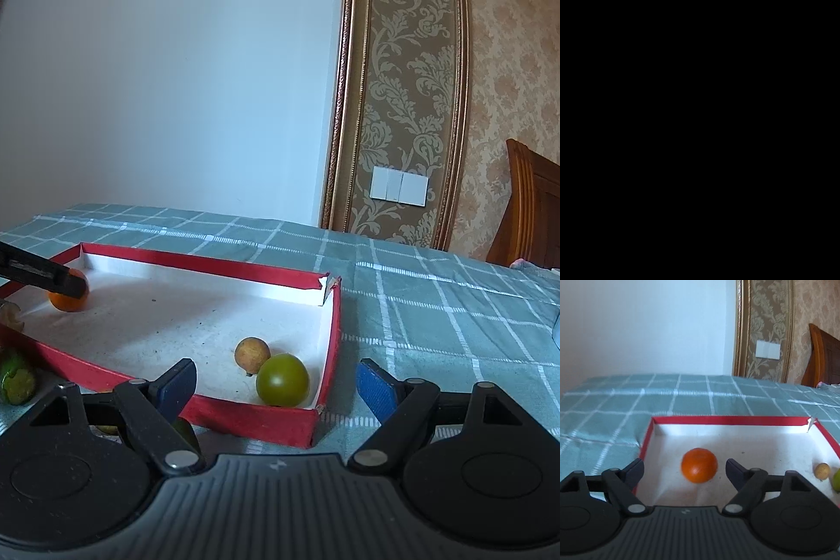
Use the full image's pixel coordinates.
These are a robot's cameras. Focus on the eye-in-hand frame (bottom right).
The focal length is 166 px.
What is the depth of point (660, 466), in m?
0.213
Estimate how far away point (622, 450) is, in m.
0.239
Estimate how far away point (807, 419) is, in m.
0.265
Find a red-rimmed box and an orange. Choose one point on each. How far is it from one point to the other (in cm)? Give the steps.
Red-rimmed box: pixel (725, 420), depth: about 26.4 cm
Orange: pixel (699, 468), depth: about 17.0 cm
Gap in the image plane: about 7.1 cm
Depth gap = 26.4 - 17.0 = 9.4 cm
Distance = sqrt(gap in the image plane^2 + depth gap^2) = sqrt(7.1^2 + 9.4^2) = 11.8 cm
